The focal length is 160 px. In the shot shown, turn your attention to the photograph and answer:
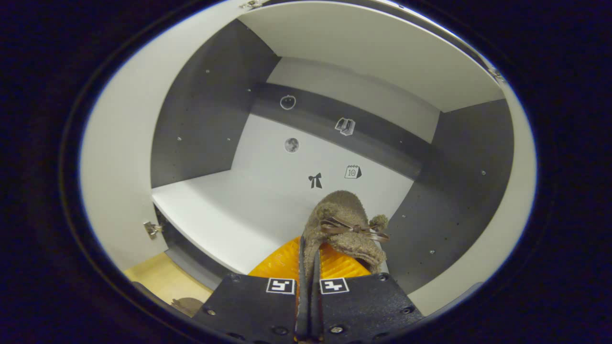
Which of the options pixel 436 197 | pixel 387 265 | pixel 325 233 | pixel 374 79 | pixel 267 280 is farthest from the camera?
pixel 374 79

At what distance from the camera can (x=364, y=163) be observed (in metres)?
0.344

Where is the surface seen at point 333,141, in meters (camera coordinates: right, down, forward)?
(0.064, -0.094, 0.352)

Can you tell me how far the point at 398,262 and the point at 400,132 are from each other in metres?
0.327

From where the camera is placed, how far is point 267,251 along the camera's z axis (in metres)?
0.211

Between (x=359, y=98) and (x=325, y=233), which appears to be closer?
(x=325, y=233)

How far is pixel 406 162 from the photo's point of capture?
31.5cm

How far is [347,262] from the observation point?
92 millimetres

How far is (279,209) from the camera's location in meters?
0.357

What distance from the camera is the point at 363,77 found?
29.8 cm

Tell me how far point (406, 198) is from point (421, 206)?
0.258 ft

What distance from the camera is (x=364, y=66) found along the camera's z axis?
25.7 cm

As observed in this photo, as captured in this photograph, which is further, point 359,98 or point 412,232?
point 359,98

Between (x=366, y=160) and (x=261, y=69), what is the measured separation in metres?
0.384

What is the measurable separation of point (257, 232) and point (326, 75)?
442 mm

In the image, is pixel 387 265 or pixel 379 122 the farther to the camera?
pixel 379 122

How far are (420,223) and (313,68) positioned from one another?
1.618 ft

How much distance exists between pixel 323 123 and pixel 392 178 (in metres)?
0.224

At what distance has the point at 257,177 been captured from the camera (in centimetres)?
42.0

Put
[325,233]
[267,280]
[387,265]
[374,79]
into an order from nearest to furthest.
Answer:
[267,280] → [325,233] → [387,265] → [374,79]

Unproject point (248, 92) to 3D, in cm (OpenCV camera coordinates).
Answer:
(-15.3, -24.7, 32.2)

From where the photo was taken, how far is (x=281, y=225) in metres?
0.297

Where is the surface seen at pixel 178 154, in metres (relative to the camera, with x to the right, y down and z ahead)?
(-0.252, -0.048, 0.219)
